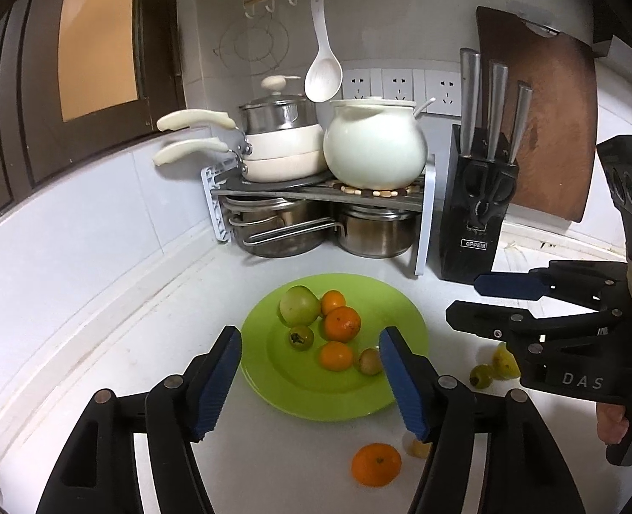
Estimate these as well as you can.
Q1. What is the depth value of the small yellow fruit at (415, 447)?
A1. It's about 17.2 cm away.

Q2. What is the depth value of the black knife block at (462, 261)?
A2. It's about 35.7 cm away.

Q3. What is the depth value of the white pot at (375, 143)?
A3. It's about 30.8 cm away.

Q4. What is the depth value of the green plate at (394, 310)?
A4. It's about 32.5 cm away.

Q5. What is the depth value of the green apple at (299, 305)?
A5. It's about 30.5 cm away.

